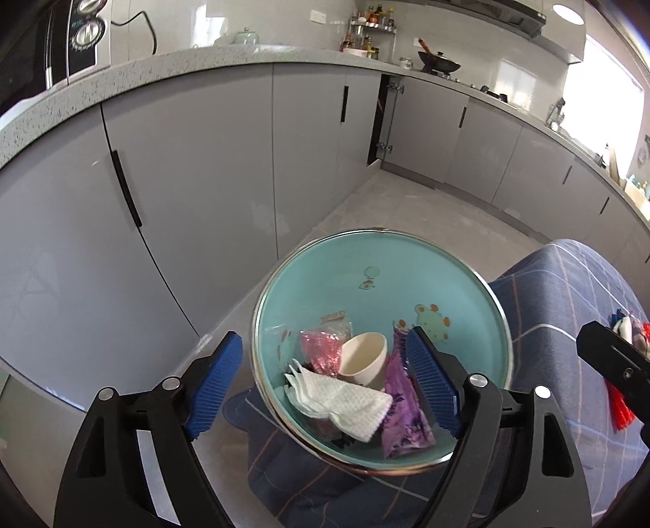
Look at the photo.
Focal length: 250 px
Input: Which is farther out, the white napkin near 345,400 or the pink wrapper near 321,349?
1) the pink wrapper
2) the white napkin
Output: 1
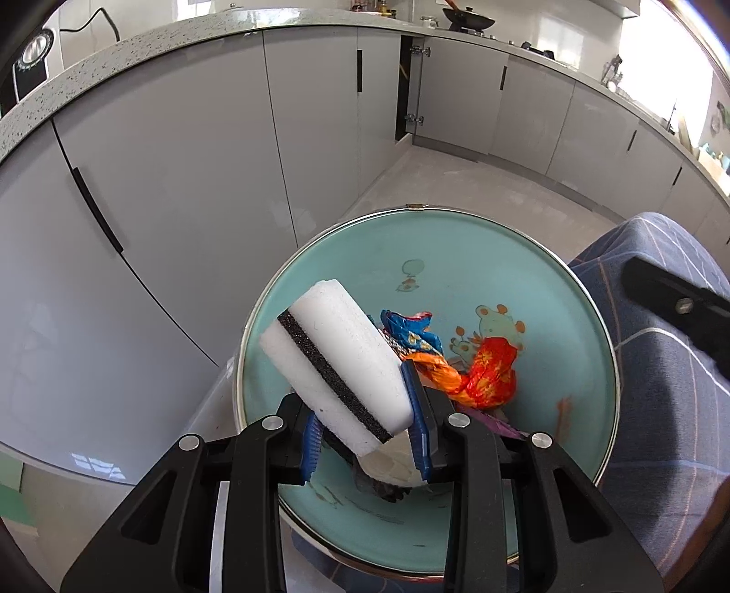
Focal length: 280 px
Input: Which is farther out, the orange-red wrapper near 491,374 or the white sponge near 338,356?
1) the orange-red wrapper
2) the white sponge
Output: 1
